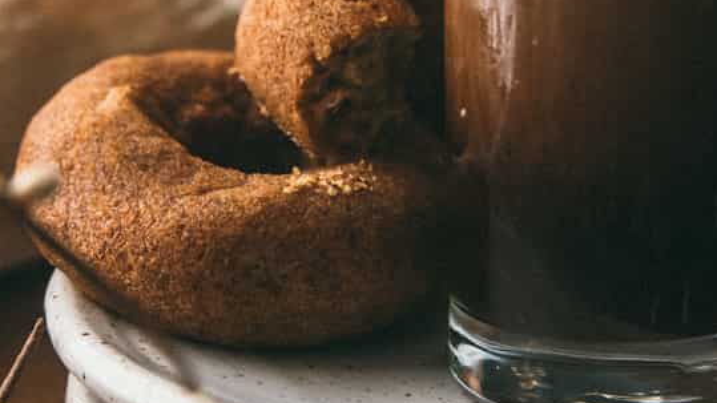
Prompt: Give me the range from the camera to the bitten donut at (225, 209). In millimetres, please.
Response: 493 mm.

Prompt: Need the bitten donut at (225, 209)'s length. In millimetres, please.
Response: 66 mm.

